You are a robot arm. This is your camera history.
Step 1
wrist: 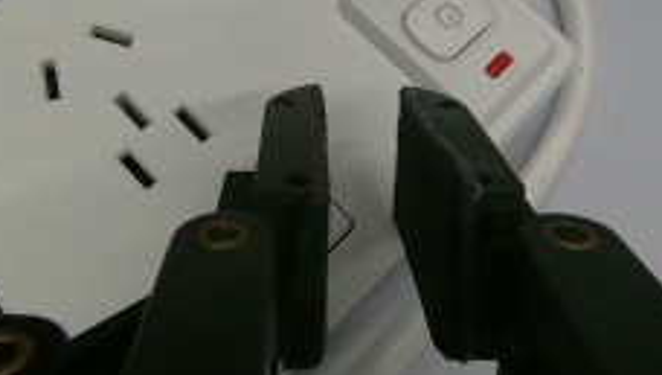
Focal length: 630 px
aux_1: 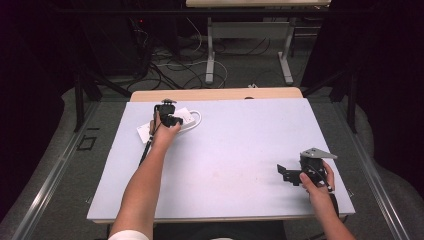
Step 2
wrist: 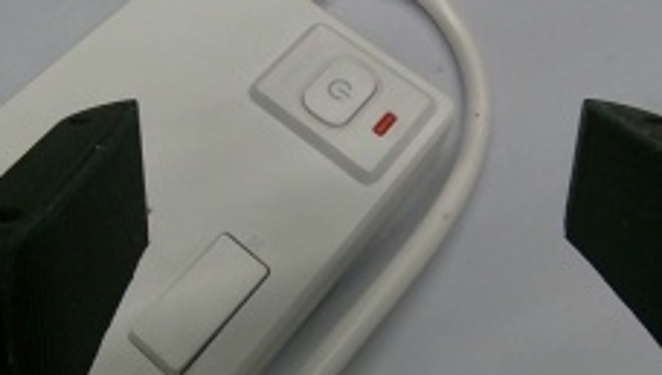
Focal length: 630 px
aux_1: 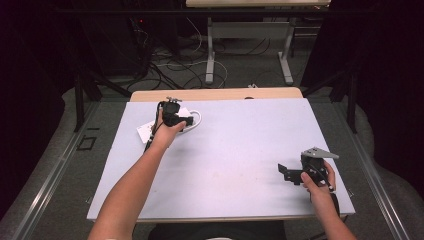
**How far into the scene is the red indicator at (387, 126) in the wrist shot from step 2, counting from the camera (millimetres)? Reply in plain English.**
Somewhere near 150 mm.

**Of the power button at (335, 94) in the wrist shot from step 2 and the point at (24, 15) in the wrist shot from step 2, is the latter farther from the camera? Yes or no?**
yes

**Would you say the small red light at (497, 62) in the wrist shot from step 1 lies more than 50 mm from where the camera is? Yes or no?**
yes

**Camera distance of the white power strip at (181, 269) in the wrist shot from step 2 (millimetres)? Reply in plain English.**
Around 137 mm.

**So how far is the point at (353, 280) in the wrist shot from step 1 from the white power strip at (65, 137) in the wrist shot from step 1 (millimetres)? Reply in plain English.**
It comes to 56 mm.

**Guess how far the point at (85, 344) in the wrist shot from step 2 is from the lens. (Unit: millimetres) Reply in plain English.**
It's roughly 82 mm from the lens.

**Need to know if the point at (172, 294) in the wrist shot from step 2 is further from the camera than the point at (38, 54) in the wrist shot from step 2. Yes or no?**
no

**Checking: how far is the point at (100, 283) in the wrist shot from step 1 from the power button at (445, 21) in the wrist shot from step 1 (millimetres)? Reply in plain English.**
The distance is about 80 mm.

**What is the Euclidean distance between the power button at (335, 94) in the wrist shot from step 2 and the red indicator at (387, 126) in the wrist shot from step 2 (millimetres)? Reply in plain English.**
Just about 15 mm.

